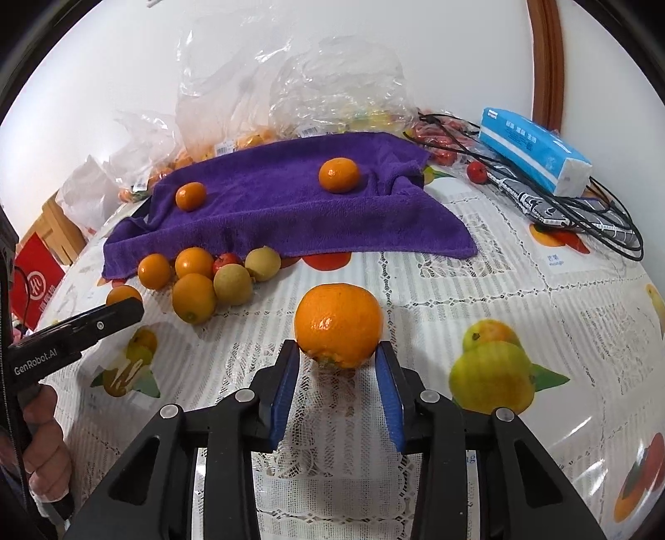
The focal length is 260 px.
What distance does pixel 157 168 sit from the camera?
1.112 ft

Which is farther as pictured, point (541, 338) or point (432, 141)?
point (432, 141)

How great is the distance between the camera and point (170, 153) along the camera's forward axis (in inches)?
11.84

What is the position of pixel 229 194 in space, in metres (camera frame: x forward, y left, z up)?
(0.290, 0.137, 0.113)

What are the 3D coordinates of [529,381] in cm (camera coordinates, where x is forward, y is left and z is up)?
(10.3, -10.5, -5.4)

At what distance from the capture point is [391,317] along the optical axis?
14.8 centimetres

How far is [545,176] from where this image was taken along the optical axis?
0.203 meters

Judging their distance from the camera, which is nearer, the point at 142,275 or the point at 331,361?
the point at 331,361

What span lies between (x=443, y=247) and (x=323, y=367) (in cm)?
12.0

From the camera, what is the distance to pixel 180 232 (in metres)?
0.185

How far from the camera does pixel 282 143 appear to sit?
0.316 meters

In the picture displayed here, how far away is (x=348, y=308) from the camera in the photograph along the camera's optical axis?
0.105 m

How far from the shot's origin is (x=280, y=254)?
192 millimetres

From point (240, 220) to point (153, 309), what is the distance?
11.0 centimetres

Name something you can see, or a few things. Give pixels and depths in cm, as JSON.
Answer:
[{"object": "round dimpled tangerine", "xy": [338, 324], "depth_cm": 10.2}]

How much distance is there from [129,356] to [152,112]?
405 millimetres

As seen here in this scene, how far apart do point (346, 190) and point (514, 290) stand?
0.177 metres

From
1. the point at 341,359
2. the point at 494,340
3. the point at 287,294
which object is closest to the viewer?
the point at 341,359
